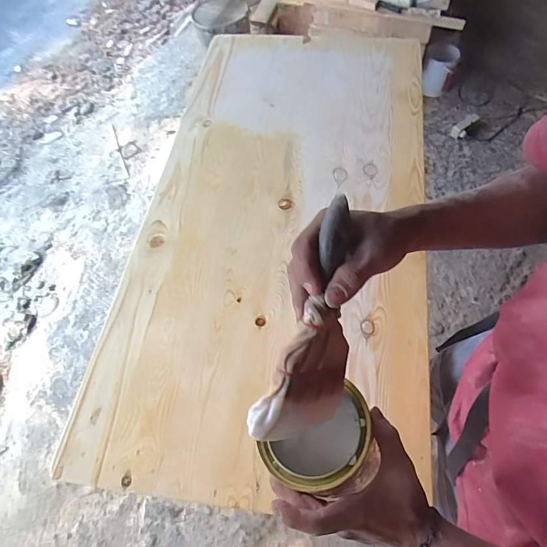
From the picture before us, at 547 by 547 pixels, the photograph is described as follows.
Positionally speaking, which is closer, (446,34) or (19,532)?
(19,532)

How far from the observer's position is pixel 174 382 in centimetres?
63.7

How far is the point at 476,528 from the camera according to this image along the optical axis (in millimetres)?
443

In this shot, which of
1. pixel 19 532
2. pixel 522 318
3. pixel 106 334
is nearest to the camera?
pixel 522 318

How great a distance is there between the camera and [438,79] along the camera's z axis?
2.015 m

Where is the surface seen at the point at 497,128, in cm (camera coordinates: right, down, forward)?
(117.1, -75.2, 192.2)

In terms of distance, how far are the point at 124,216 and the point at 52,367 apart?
76.2 cm

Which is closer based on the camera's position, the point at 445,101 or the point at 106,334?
the point at 106,334

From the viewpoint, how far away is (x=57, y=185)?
2.196 m

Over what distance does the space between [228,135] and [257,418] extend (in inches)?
30.96

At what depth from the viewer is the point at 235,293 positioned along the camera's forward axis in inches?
28.51

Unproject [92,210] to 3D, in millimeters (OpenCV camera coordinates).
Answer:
(-909, -312, 1969)

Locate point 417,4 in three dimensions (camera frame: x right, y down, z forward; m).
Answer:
(0.680, -1.253, 1.786)

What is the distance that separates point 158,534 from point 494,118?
2.390 metres

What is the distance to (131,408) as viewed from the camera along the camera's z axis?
2.057 feet

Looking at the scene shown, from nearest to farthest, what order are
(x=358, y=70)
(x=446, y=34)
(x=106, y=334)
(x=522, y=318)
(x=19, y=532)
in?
(x=522, y=318) → (x=106, y=334) → (x=358, y=70) → (x=19, y=532) → (x=446, y=34)

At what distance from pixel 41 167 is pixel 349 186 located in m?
2.221

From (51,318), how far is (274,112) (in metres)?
1.351

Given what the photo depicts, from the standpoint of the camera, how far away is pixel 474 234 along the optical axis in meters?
0.374

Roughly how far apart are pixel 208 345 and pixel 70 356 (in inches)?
43.51

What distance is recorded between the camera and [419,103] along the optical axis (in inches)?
36.27

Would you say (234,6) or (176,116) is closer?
(234,6)

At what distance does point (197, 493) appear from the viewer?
55.7cm
